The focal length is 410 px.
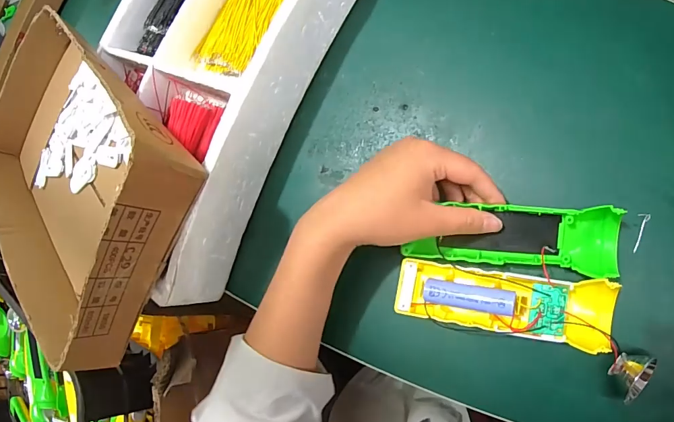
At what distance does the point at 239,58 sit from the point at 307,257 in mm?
213

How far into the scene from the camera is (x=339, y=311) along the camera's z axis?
33.8 cm

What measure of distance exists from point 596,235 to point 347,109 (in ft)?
0.77

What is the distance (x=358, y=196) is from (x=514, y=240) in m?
0.12

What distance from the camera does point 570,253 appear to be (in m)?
0.26

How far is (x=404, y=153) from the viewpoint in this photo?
0.892ft

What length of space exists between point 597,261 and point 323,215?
0.651 feet

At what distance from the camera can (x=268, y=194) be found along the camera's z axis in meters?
0.39

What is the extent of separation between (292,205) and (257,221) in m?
0.04

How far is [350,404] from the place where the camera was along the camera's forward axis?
479 millimetres

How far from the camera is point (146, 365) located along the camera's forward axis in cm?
42.9

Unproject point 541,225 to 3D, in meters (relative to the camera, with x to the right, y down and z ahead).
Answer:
(0.146, 0.010, 0.271)

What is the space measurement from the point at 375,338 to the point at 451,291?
0.277 feet

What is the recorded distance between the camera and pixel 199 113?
13.22 inches

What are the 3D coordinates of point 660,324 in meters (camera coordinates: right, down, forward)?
(0.236, 0.086, 0.229)

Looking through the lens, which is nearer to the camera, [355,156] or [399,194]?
[399,194]

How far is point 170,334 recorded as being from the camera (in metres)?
0.48

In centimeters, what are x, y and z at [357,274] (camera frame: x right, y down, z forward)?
(1.6, 5.1, 33.4)

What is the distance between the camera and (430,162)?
267 millimetres
